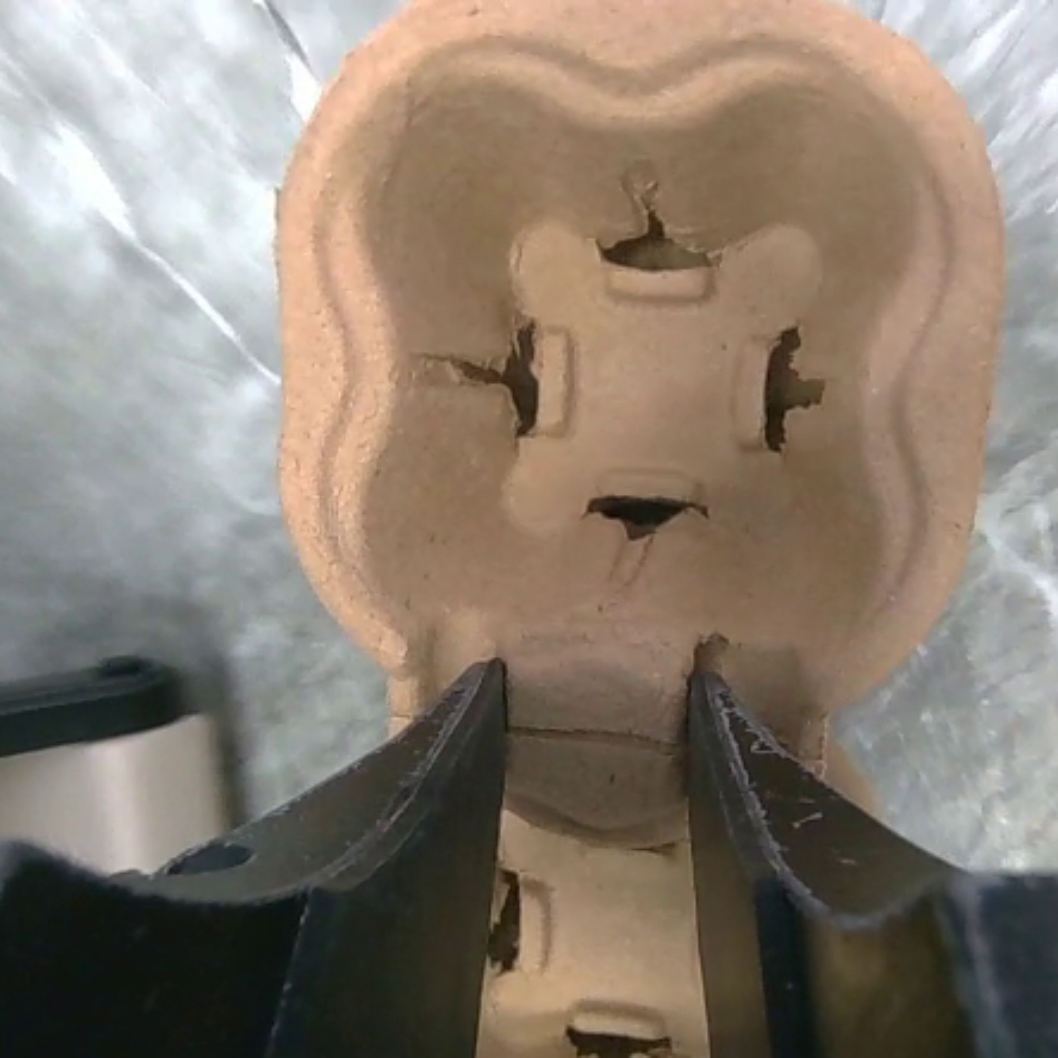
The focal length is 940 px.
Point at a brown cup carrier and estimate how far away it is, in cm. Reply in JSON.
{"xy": [639, 275], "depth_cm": 16.7}
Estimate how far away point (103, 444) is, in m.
0.240
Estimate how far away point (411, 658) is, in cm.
14.7
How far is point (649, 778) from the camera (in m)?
0.149
